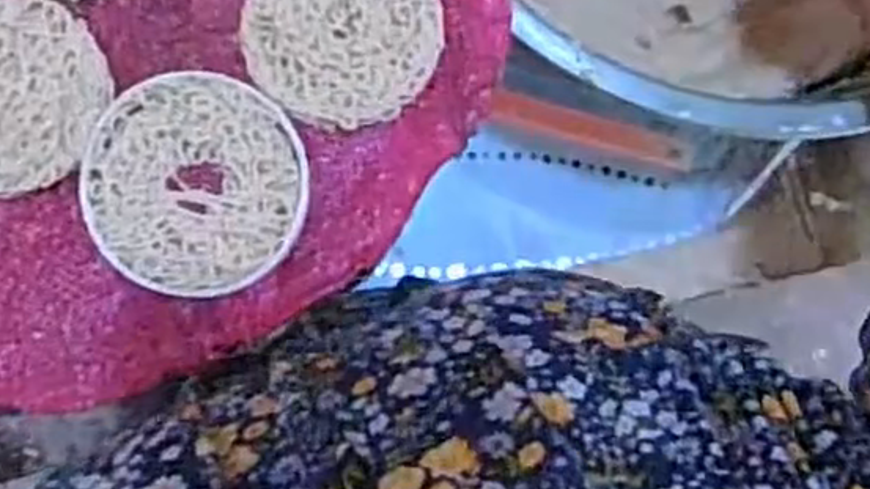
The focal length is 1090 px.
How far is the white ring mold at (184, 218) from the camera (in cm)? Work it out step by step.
Edge pixels: (78, 189), (310, 189)
Actual size ≈ 9.2 cm
Apparent size = 310 − 78 = 232 px
Depth = focal length × actual size / apparent size = 1090 × 9.2 / 232 = 43.2 cm
